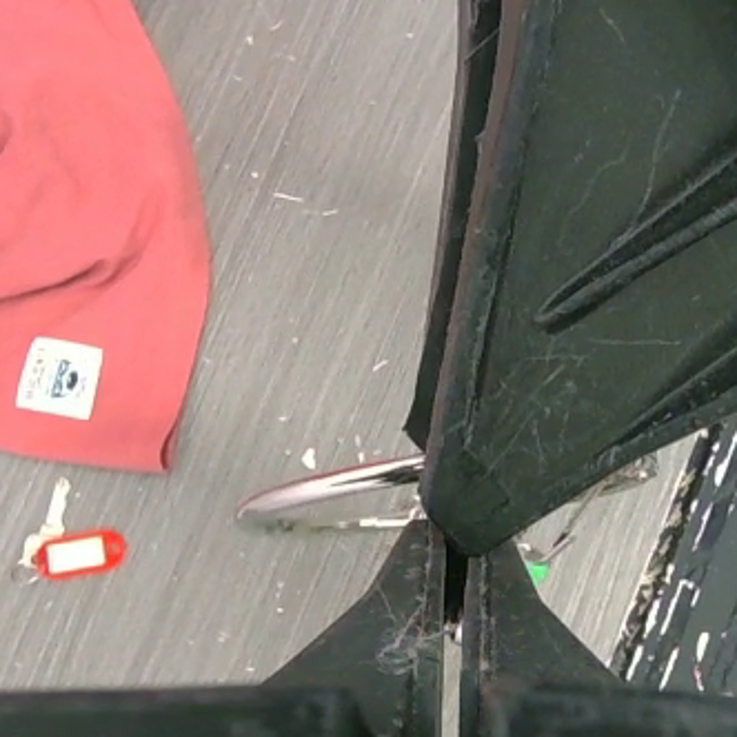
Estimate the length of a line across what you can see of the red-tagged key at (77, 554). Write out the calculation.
Real size: about 4.8 cm
Opposite edges: (37, 561), (124, 547)
Size in pixels = sqrt((124 - 37)^2 + (561 - 547)^2) = 88 px
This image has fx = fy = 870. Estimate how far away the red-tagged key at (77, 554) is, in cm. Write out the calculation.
Distance from the camera = focal length * real size / size in pixels = 870 * 4.8 / 88 = 47.5 cm
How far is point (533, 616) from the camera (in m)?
0.100
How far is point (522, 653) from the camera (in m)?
0.088
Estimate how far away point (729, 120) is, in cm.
10.3
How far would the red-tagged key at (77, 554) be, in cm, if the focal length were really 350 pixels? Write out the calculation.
Distance from the camera = focal length * real size / size in pixels = 350 * 4.8 / 88 = 19.1 cm
